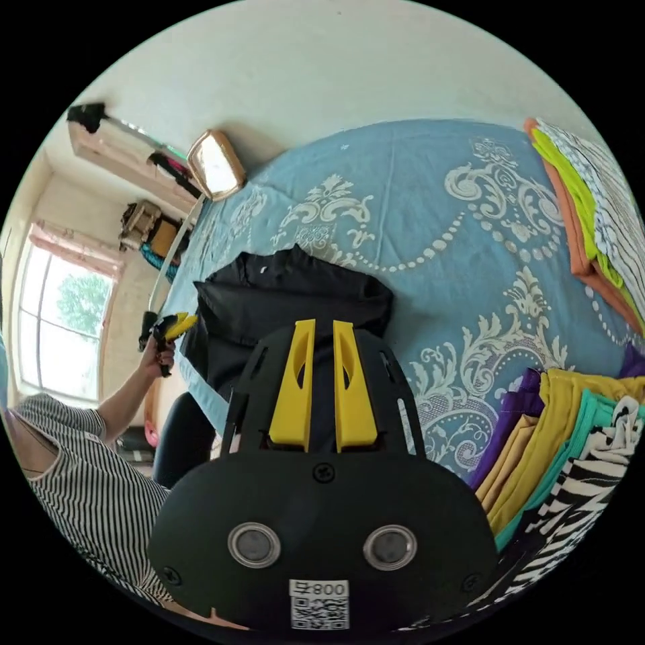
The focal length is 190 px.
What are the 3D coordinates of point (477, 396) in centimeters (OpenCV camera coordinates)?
(22.8, 10.1, 21.8)

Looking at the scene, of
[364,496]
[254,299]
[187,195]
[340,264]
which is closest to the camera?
[364,496]

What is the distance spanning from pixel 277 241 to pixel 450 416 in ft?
2.028

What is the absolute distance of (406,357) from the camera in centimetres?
28.9

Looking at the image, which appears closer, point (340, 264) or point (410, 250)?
point (410, 250)

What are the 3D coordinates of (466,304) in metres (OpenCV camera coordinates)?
(0.228, -0.041, 0.254)

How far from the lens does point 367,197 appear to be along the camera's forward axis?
0.404m

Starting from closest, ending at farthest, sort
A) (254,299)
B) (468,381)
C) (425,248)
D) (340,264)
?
(468,381) < (425,248) < (340,264) < (254,299)

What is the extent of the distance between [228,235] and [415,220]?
2.714 feet

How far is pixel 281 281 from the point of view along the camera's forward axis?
0.464m

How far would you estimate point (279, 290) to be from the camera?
0.463 metres

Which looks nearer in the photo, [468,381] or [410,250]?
[468,381]

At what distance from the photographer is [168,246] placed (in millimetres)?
2133

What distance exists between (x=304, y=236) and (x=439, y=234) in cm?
34.3

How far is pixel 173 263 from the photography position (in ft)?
7.678

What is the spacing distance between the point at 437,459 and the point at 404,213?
46.9cm

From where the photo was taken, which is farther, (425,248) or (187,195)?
(187,195)

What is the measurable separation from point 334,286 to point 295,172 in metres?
0.608

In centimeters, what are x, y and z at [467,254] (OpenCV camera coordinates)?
(25.3, -13.4, 26.5)

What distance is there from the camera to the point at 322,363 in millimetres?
345

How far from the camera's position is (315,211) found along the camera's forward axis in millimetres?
488

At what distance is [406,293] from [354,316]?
0.103 meters

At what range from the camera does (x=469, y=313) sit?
248 millimetres
